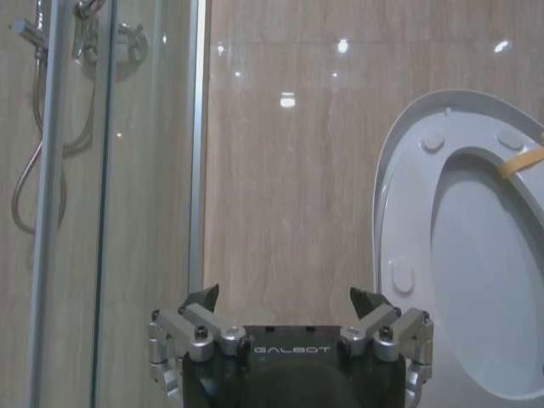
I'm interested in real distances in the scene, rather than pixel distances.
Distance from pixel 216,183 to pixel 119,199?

From pixel 119,199 to pixel 216,183 it is 341 millimetres.

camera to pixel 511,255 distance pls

The depth of pixel 511,255 is 473 millimetres.

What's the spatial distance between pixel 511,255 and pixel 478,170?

The segment joining pixel 511,255 and pixel 478,170 has a length of 123 millimetres.

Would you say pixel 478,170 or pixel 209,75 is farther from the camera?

Of pixel 478,170 and pixel 209,75, the one with the larger depth is pixel 209,75.

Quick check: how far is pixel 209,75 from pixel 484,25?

The segment joining pixel 209,75 and pixel 484,25 has a length of 791 millimetres.

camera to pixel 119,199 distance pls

The picture puts pixel 119,199 at a depth of 442 millimetres.

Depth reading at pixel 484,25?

Pixel 484,25 is at a depth of 762 millimetres.

